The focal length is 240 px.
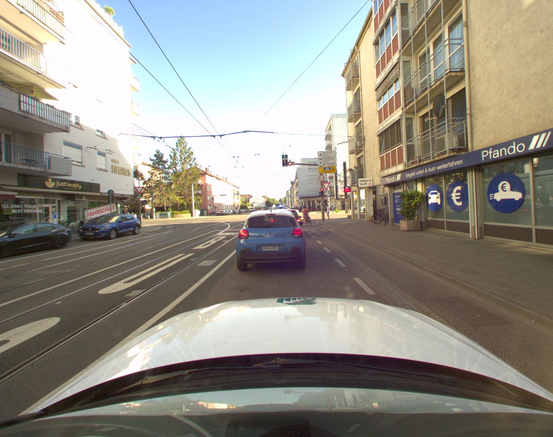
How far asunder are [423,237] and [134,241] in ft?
45.9

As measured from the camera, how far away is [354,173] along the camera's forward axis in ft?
63.8

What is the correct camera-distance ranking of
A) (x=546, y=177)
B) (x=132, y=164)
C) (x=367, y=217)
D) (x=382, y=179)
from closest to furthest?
(x=546, y=177) → (x=382, y=179) → (x=367, y=217) → (x=132, y=164)

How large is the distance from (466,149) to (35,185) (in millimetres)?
22537

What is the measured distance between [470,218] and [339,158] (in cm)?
5613

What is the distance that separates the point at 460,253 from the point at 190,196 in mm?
71886

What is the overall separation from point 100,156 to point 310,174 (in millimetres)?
58399

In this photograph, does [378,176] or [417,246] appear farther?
[378,176]

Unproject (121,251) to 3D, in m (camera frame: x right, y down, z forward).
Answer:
(-6.02, 1.26, 10.04)

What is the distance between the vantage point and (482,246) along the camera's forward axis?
258 inches

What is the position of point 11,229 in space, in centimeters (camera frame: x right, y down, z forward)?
(-1180, 44, 1182)

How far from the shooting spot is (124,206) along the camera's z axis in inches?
2420

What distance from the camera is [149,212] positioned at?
69.8 meters

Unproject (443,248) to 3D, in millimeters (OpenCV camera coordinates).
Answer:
(4884, 870, 6763)

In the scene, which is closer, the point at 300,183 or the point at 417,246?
the point at 417,246

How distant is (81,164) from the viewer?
19109 mm

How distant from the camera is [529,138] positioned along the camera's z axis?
17.7 feet

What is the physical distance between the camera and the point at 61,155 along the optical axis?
1734 centimetres

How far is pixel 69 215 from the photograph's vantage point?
20411mm

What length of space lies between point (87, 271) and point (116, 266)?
60 cm

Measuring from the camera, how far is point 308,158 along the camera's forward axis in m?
72.8

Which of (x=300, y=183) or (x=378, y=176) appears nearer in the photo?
(x=378, y=176)

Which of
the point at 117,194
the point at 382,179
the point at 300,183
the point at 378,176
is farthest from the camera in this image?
the point at 300,183
